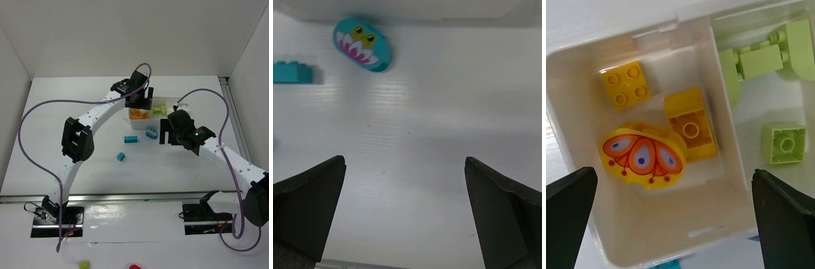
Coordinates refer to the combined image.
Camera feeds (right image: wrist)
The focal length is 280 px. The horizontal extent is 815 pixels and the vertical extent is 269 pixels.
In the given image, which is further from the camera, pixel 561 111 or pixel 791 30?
pixel 791 30

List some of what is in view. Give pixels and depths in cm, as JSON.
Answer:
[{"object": "white tray", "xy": [560, 123], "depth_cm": 15.4}]

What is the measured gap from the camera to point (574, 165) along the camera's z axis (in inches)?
6.22

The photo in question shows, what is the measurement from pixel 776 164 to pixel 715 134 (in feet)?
0.202

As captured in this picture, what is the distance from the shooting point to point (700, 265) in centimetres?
28.2

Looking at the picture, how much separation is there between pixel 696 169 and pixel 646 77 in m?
0.093

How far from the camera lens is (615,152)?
20.2 cm

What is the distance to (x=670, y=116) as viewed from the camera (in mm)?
225

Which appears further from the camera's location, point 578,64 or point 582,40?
point 578,64

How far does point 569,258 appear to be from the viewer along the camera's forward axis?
0.386 feet

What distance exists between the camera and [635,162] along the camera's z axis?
205mm

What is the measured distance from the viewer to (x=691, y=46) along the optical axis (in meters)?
0.239

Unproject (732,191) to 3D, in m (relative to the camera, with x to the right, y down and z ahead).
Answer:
(0.043, 0.048, 0.230)

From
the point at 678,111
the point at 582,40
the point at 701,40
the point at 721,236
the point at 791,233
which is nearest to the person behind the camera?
the point at 791,233

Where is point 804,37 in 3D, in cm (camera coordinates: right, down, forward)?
(9.4, -7.4, 21.4)

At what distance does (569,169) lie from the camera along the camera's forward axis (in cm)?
15.7

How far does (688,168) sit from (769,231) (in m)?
0.150
